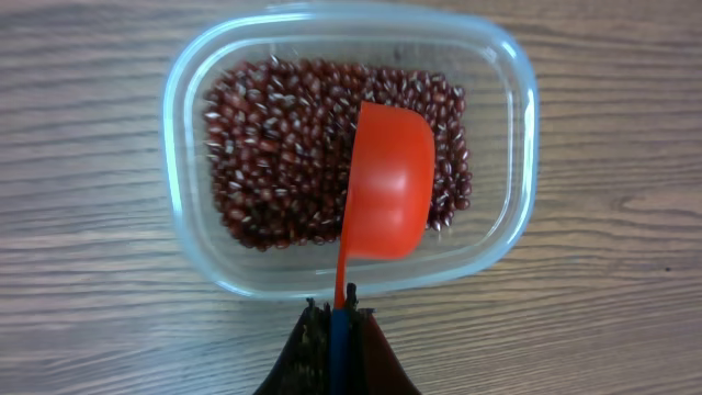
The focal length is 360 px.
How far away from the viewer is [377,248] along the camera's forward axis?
0.14 meters

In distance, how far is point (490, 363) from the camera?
10.41 inches

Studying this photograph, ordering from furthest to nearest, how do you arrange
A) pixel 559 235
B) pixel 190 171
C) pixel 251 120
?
pixel 559 235
pixel 251 120
pixel 190 171

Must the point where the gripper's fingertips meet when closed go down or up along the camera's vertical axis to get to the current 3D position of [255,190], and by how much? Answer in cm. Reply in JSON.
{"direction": "up", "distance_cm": 3.7}

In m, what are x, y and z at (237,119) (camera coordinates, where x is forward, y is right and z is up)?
(0.158, -0.049, 0.034)

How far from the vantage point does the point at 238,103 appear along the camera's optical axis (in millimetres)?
156

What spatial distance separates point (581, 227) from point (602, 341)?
0.10 metres

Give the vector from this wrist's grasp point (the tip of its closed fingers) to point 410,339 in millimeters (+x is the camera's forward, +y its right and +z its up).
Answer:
(153, 44, -65)

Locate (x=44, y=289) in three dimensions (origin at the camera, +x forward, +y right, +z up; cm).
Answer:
(19.5, -16.8, -5.2)

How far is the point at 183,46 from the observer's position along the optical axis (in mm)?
191

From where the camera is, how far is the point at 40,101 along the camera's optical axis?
0.18 meters

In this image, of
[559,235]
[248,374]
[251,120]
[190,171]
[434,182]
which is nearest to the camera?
[190,171]

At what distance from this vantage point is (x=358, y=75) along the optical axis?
0.17 metres

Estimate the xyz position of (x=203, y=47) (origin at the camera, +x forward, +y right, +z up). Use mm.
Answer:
(125, -51, 53)

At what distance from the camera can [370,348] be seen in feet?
0.22

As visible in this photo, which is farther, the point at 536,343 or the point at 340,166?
the point at 536,343

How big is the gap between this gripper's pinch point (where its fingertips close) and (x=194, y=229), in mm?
77

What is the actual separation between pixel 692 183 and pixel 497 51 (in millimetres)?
248

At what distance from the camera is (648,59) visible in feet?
0.83

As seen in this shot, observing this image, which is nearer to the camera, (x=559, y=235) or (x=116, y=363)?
(x=116, y=363)

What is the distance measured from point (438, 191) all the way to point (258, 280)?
11.9cm

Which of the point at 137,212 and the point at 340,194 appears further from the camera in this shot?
the point at 137,212

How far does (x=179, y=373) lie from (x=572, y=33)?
33.7cm

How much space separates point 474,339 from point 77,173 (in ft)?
0.90

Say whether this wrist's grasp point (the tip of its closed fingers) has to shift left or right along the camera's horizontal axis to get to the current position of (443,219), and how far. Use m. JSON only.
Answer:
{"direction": "right", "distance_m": 0.053}

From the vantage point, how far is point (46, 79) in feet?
0.59

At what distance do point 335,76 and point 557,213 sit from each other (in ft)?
0.64
